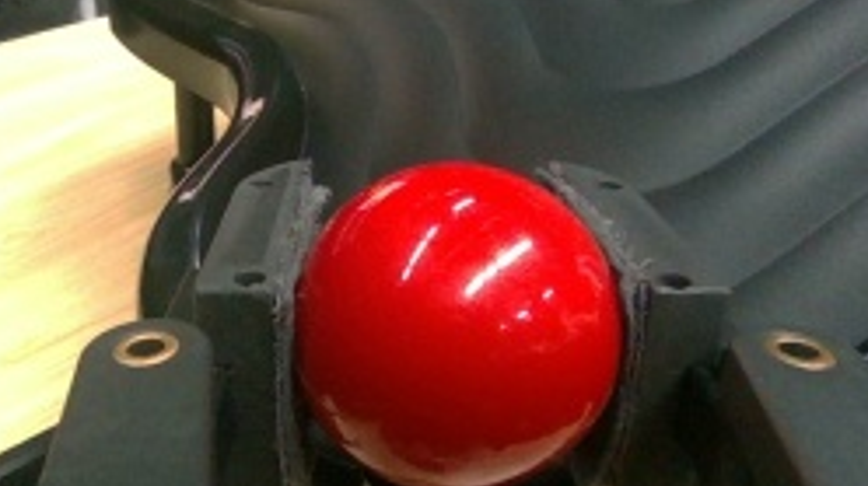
[request] In this image, is the red ball narrower than 8 cm?
1: No
2: Yes
[reply] 2: Yes
